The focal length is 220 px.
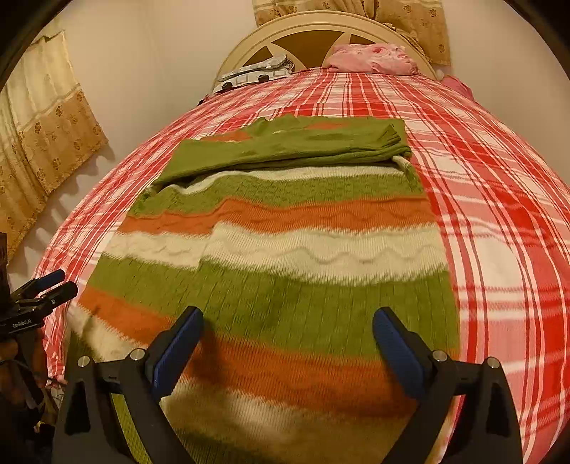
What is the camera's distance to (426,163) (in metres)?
0.214

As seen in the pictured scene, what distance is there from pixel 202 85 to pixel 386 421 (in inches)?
91.02

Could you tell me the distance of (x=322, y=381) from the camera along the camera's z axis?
10.2 centimetres

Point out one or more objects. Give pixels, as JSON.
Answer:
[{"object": "headboard", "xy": [314, 26]}]

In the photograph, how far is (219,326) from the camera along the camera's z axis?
125mm

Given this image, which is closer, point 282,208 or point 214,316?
point 214,316

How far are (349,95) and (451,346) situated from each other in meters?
0.621

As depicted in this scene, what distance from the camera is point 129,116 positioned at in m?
1.240

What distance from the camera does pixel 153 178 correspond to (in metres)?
0.379

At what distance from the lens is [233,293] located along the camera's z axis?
0.132 m

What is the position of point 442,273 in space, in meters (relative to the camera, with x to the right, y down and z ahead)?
(0.099, 0.017, 0.113)

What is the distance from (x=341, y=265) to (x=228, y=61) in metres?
2.035

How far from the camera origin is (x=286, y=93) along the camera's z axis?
63.8 centimetres

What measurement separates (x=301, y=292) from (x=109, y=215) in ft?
1.401

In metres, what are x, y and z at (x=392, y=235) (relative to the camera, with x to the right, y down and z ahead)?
(0.073, -0.008, 0.141)

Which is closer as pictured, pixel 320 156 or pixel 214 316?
pixel 214 316

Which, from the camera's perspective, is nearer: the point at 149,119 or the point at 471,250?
the point at 471,250

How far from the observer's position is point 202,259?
0.147 m
